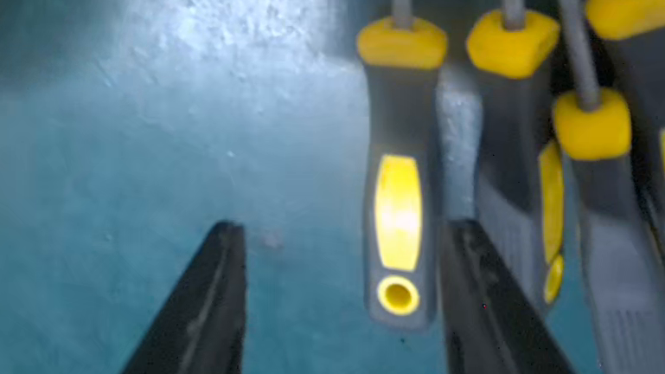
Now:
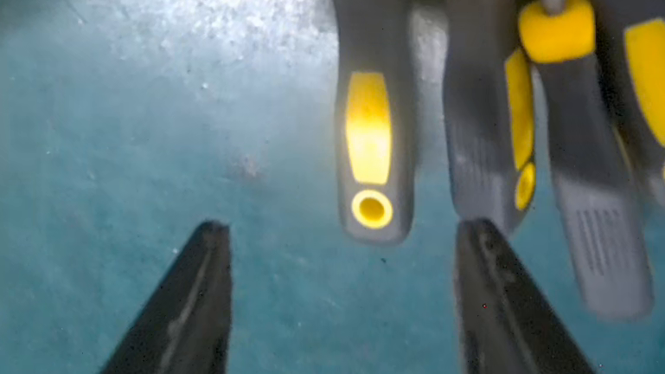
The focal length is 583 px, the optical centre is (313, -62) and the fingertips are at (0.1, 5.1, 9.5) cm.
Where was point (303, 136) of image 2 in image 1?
[327, 211]
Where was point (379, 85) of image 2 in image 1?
[410, 170]
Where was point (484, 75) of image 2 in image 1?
[517, 166]
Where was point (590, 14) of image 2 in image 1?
[626, 112]
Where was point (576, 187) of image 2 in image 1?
[607, 284]
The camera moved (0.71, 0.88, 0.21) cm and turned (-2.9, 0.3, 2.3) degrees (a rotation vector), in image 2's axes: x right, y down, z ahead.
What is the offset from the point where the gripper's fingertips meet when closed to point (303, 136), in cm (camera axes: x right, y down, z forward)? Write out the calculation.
Match in image 1: (327, 211)
Lens distortion: small, but non-square pixels can throw off triangulation
Depth ≈ 13.7 cm
Right of the camera ≈ -0.3 cm
Down from the camera ≈ 4.3 cm
Offset = (right, down, depth) - fingertips = (-0.3, 4.3, 13.7) - (0.1, 5.1, 9.5) = (-0.4, -0.8, 4.2) cm
Would closing now pinch that exact spot? no
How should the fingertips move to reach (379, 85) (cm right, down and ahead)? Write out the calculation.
Match in image 1: (410, 170)
Lens distortion: small, but non-square pixels can throw off triangulation
Depth ≈ 11.2 cm
Right of the camera ≈ 1.3 cm
Down from the camera ≈ 2.6 cm
Offset = (right, down, depth) - fingertips = (1.3, 2.6, 11.2) - (0.1, 5.1, 9.5) = (1.2, -2.5, 1.7) cm
Would closing now pinch that exact spot? no
